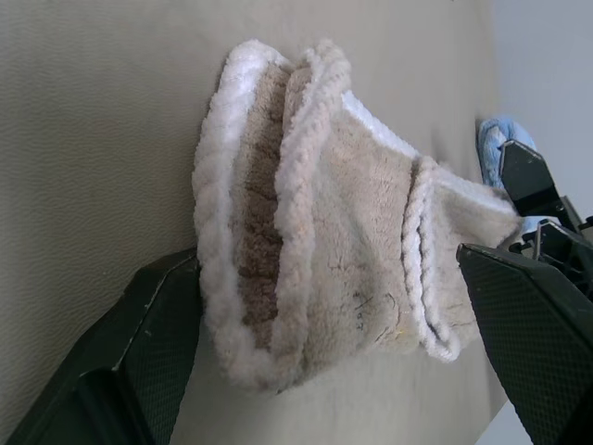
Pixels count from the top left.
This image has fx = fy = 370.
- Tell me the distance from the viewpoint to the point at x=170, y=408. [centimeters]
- 6.9 centimeters.
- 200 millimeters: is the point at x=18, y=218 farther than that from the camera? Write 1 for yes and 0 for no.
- 0
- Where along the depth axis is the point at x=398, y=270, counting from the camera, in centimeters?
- 14.8 centimeters.
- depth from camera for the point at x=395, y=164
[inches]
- 6.2 inches.
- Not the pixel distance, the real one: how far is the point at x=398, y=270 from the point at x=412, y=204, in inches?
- 1.3 inches.
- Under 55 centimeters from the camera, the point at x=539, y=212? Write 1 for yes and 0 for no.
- 1
